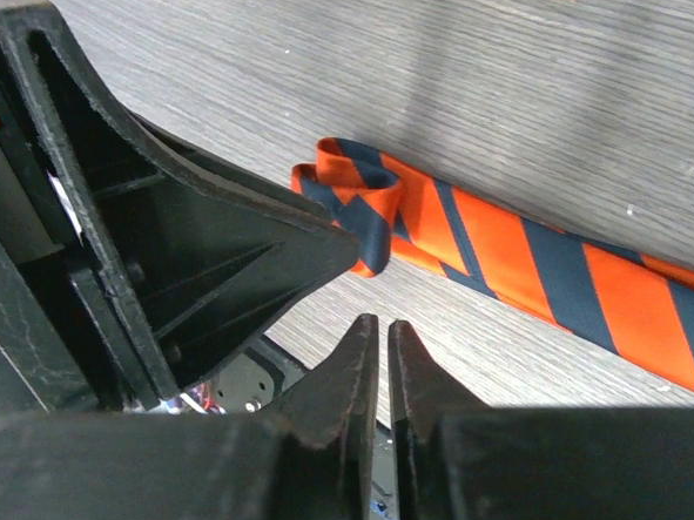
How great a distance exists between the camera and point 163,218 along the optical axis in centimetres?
13.5

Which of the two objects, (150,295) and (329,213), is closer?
(150,295)

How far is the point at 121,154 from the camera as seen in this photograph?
119mm

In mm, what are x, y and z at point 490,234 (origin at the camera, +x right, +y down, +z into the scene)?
(58, -10, 200)

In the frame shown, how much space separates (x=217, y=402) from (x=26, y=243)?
0.311 m

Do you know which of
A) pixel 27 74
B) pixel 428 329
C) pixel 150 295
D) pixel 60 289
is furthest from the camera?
pixel 428 329

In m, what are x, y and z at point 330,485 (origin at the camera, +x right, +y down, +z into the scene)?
(-0.002, 0.030, 0.067)

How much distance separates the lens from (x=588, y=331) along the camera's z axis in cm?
18.6

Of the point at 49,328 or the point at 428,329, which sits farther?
the point at 428,329

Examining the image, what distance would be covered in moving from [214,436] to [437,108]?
19.6 centimetres

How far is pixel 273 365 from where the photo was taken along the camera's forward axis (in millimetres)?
343

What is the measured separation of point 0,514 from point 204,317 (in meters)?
0.127

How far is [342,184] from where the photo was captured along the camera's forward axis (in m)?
0.220

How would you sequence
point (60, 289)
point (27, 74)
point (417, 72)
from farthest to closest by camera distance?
point (417, 72) → point (60, 289) → point (27, 74)

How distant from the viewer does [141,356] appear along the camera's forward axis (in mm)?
132

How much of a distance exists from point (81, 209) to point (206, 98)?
213 mm

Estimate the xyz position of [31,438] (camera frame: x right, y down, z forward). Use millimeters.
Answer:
(-21, 12, 35)

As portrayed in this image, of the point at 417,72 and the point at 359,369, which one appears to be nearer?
the point at 359,369

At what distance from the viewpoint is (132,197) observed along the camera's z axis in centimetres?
12.8

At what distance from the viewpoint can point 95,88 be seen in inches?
4.01

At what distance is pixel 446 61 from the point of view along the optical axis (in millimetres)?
201

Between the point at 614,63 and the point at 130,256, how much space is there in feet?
0.527

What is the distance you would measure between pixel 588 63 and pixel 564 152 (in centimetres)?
3.1
